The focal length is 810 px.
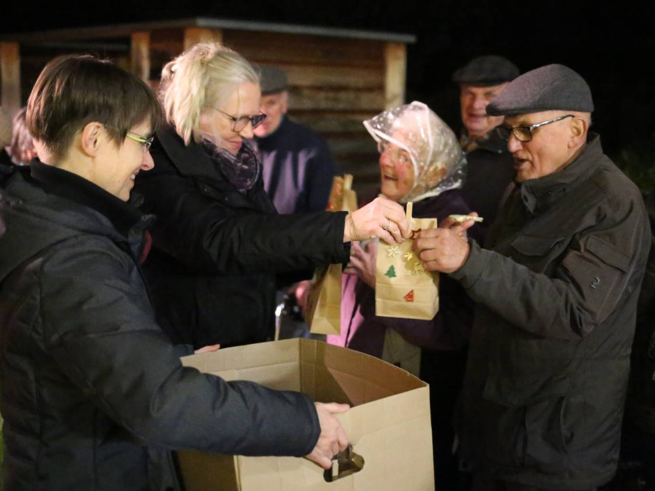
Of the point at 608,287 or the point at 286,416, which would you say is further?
the point at 608,287

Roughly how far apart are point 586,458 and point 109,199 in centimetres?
168

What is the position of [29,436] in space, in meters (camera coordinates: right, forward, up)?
(-0.67, 1.85, -0.43)

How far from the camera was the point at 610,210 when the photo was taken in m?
2.48

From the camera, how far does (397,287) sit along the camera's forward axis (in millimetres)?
2701

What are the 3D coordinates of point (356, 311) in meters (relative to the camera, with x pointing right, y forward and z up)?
(0.12, 3.44, -0.28)

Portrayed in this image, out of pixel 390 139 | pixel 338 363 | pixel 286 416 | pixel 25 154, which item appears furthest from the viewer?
pixel 25 154

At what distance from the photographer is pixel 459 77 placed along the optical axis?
4.85 meters

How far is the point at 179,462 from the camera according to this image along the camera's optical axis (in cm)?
204

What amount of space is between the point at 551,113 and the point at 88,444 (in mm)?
1692

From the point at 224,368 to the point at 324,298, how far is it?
85 centimetres

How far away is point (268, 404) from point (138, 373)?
0.94ft

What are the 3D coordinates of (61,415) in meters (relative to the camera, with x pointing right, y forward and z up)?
(-0.59, 1.82, -0.38)

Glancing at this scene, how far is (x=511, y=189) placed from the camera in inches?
121

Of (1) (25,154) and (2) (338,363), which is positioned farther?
(1) (25,154)

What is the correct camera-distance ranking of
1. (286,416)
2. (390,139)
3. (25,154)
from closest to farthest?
1. (286,416)
2. (390,139)
3. (25,154)

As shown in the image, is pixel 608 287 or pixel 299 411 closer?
pixel 299 411

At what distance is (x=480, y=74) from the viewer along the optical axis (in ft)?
15.5

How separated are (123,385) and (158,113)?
2.17ft

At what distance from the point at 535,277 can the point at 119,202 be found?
125cm

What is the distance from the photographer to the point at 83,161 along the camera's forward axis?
185cm

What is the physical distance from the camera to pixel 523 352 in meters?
2.54

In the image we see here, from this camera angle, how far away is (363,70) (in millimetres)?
7293
